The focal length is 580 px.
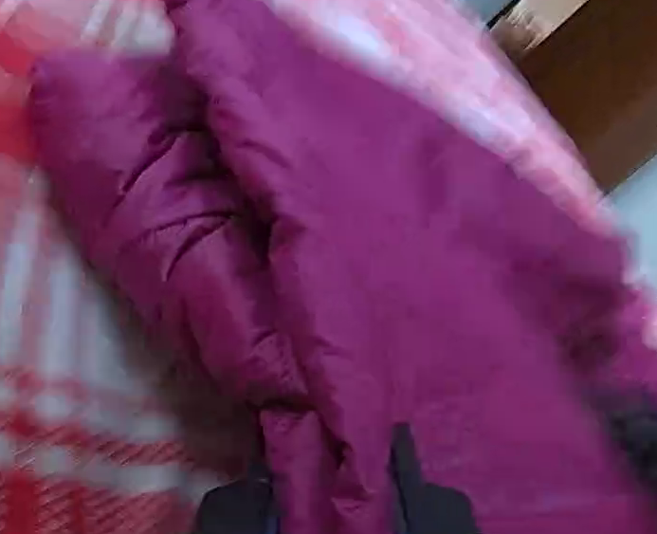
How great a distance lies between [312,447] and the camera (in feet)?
0.35

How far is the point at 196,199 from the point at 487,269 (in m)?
0.14

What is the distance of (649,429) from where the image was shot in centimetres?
21.1

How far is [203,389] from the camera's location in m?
0.15

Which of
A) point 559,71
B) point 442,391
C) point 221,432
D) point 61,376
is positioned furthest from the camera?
point 559,71

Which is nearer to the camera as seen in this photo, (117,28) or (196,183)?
(196,183)

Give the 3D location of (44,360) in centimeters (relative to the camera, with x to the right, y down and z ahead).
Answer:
(-6.6, 2.1, 12.3)

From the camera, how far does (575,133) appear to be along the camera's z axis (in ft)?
8.03

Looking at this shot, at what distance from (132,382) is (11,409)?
0.03 meters

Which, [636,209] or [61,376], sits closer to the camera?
[61,376]

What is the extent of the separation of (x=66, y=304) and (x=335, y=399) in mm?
74

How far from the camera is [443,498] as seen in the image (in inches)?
3.68

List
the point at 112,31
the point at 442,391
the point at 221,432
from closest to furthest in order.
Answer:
the point at 221,432
the point at 442,391
the point at 112,31

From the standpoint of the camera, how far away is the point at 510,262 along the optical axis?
0.25m

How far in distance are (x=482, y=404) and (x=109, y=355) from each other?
117 mm

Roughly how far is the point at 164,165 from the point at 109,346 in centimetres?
4.8

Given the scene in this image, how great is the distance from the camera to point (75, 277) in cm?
14.4

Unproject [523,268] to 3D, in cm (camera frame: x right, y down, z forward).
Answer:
(9.0, 0.0, 25.9)

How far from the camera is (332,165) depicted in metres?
0.20

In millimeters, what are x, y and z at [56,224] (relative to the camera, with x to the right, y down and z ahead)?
(-75, -12, 150)

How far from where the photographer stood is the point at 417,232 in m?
0.22

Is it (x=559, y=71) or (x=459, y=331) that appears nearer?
(x=459, y=331)

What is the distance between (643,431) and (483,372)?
0.09 meters
